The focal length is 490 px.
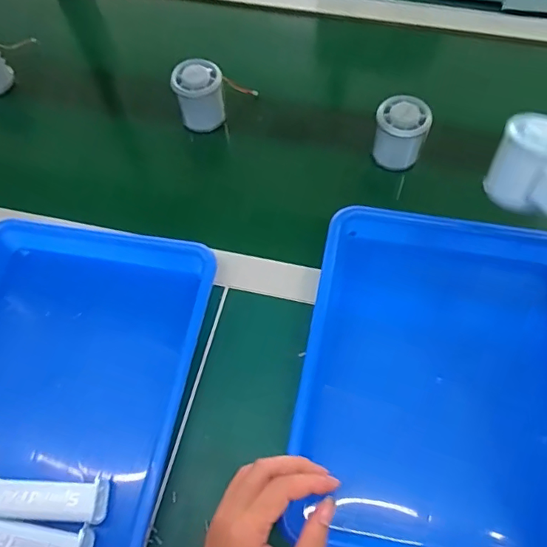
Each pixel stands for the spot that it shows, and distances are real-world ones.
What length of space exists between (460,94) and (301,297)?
0.986m

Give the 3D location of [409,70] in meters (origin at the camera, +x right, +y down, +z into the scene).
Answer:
(0.308, -0.449, 1.168)

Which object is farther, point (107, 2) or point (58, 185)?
point (58, 185)

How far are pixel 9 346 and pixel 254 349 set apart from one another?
0.301m

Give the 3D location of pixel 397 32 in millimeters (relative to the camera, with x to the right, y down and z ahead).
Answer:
(257, -491, 1083)

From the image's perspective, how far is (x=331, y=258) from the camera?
0.496 meters

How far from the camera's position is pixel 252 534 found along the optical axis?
1.001ft

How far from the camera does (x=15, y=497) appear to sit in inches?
15.21

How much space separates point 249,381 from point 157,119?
2.447 ft

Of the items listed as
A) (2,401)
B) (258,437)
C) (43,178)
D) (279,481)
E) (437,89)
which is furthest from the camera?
(437,89)

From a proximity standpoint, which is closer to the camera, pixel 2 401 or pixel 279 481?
pixel 279 481

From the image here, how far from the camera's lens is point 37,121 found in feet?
2.903

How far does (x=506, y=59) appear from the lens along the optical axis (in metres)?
1.234

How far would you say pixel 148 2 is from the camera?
901 millimetres

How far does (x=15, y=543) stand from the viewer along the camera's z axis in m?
0.374

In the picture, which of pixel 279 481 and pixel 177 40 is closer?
pixel 279 481

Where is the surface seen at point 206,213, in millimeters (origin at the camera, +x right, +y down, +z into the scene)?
(-163, -138, 1223)

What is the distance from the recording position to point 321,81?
113.1cm

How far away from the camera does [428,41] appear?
1.137 metres

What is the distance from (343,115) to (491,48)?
1.239 ft

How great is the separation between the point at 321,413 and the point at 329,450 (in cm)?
3.7

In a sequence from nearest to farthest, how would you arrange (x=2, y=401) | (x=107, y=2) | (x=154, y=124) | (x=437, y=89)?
(x=2, y=401) < (x=107, y=2) < (x=154, y=124) < (x=437, y=89)

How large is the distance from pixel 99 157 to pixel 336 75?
53.7 cm
